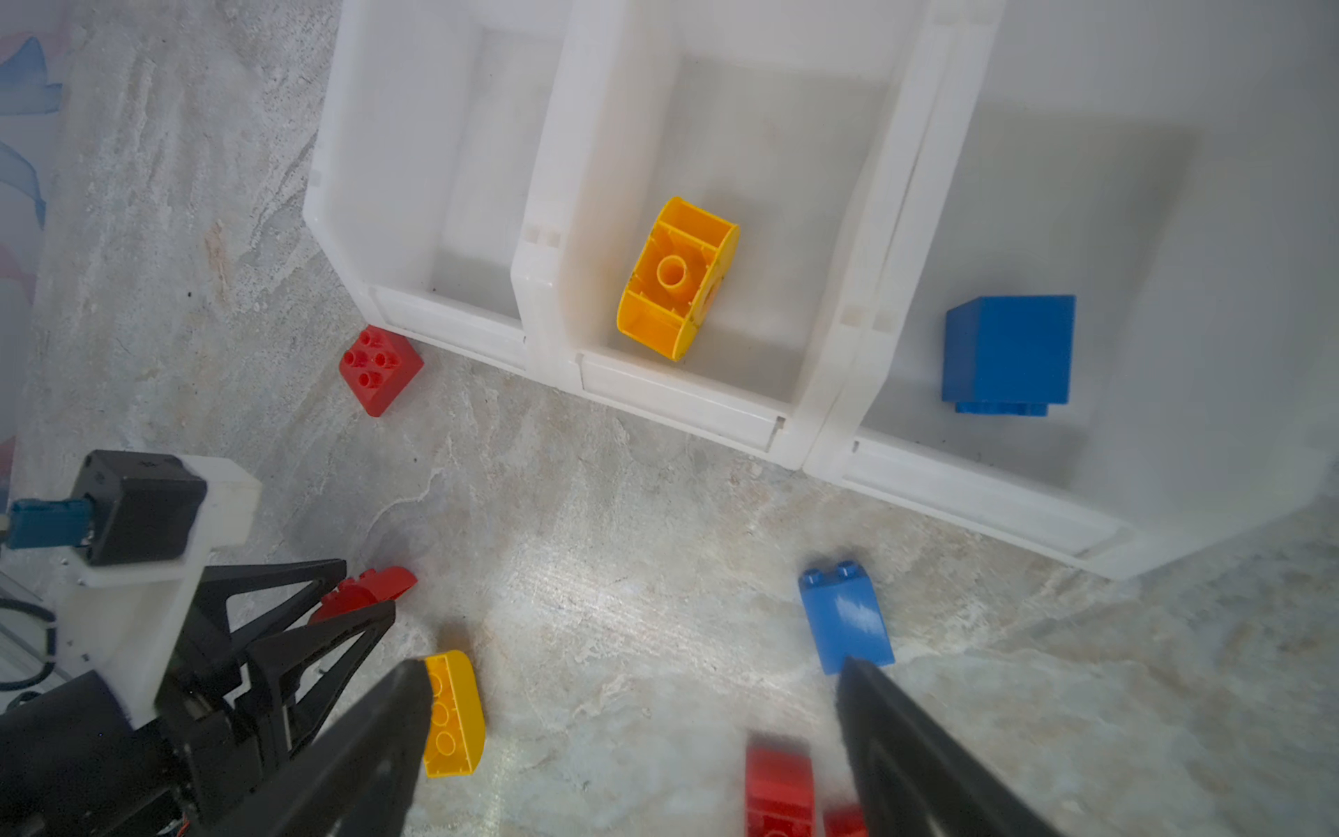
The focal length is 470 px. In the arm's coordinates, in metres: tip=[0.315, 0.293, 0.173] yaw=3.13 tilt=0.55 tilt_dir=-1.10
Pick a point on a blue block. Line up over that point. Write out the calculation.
Blue block: pixel (839, 600)
Spot straight below the gripper: (713, 525)
Gap right in the image ≈ 0.060 m
Gap up in the image ≈ -0.026 m
Image right, in the arm's axes = (cos(yaw), sin(yaw)) = (cos(3.13), sin(3.13)) = (-1.000, 0.012)
Image up, in the arm's axes = (-sin(yaw), cos(yaw)) = (-0.012, -1.000)
Move = gap right × image right + gap up × image up = 0.060 × (-1.000, 0.012) + (-0.026) × (-0.012, -1.000) = (-0.060, 0.027) m
Goal = tip + move = (0.315, 0.293) + (-0.060, 0.027) = (0.255, 0.320) m
Distance to move = √((-0.060)² + 0.027²) = 0.066 m
Lined up before moving (within 0.02 m)? 0.066 ≥ 0.02, so no
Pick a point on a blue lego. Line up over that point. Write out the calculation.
Blue lego: pixel (1006, 335)
Spot straight below the gripper: (713, 525)
Gap right in the image ≈ 0.116 m
Gap up in the image ≈ 0.081 m
Image right, in the arm's axes = (cos(yaw), sin(yaw)) = (cos(3.13), sin(3.13)) = (-1.000, 0.012)
Image up, in the arm's axes = (-sin(yaw), cos(yaw)) = (-0.012, -1.000)
Move = gap right × image right + gap up × image up = 0.116 × (-1.000, 0.012) + 0.081 × (-0.012, -1.000) = (-0.117, -0.080) m
Goal = tip + move = (0.315, 0.293) + (-0.117, -0.080) = (0.198, 0.213) m
Distance to move = √((-0.117)² + (-0.080)²) = 0.142 m
Lined up before moving (within 0.02 m)? 0.142 ≥ 0.02, so no
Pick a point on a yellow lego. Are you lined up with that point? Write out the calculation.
Yellow lego: pixel (685, 259)
Spot straight below the gripper: (713, 525)
Gap right in the image ≈ -0.007 m
Gap up in the image ≈ 0.120 m
Image right, in the arm's axes = (cos(yaw), sin(yaw)) = (cos(3.13), sin(3.13)) = (-1.000, 0.012)
Image up, in the arm's axes = (-sin(yaw), cos(yaw)) = (-0.012, -1.000)
Move = gap right × image right + gap up × image up = -0.007 × (-1.000, 0.012) + 0.120 × (-0.012, -1.000) = (0.006, -0.120) m
Goal = tip + move = (0.315, 0.293) + (0.006, -0.120) = (0.321, 0.173) m
Distance to move = √(0.006² + (-0.120)²) = 0.120 m
Lined up (within 0.02 m)? 0.120 ≥ 0.02, so no
